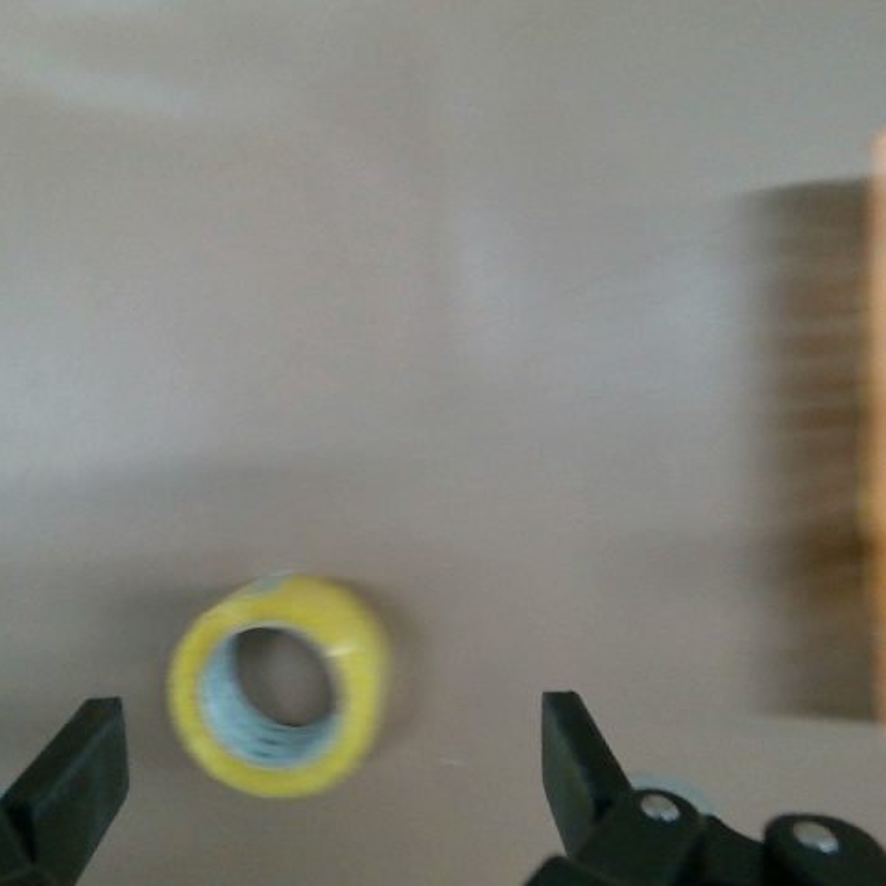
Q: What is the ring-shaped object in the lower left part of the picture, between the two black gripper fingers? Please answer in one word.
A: Tape
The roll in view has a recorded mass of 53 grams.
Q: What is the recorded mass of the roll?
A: 53 grams
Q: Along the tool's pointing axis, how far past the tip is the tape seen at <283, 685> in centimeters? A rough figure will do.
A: ~25 centimeters
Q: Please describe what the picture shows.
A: A yellow roll of tape lies on a plain greyish surface near two black gripper fingers, with part of an orange-brown object and its shadow at the right edge.
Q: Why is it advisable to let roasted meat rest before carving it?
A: Resting helps the meat retain its juices when it is carved.
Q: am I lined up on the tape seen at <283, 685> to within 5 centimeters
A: no
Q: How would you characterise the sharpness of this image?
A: Somewhat blurry
